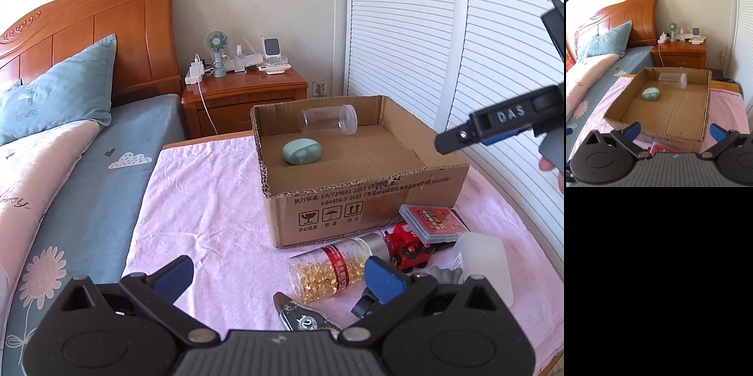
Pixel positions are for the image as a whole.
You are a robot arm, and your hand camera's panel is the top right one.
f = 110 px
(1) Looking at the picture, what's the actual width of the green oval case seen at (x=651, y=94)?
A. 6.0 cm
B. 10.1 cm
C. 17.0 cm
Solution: A.
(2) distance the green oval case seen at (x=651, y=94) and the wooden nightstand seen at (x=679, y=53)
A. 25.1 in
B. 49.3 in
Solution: A.
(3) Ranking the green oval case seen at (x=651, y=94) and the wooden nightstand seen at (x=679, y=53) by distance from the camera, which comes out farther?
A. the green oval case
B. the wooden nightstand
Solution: B.
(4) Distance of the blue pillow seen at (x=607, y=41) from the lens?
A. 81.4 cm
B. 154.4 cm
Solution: A.
